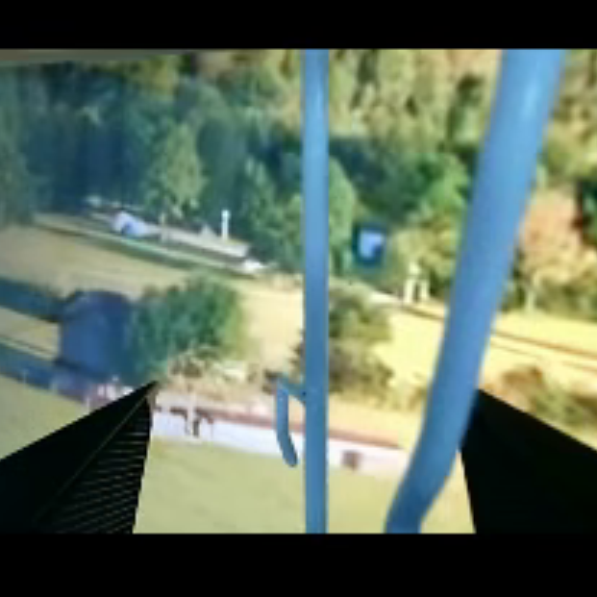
Which is the more distant of point (289,113) and point (560,142)?
point (289,113)
Check whether the distance from the camera to point (572,102) exceeds 100mm.
yep
camera to point (209,76) distance pls
Use millimetres.
195
Estimate the distance from the camera to point (191,79). Use millimetres.
198
the depth at point (347,171) in millimetres?
180
I want to know how far point (286,160) is from the camera. Use millimetres.
187
